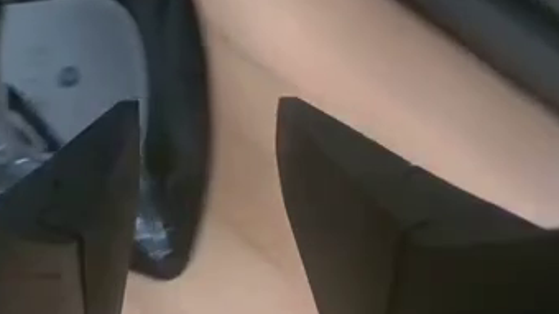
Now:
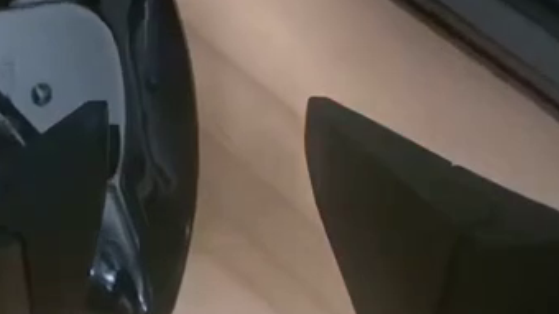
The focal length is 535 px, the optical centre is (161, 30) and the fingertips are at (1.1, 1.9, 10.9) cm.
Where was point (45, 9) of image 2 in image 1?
[74, 0]
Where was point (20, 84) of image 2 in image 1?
[48, 68]
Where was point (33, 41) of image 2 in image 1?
[63, 30]
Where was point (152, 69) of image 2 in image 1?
[173, 58]
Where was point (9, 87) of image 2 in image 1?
[38, 71]
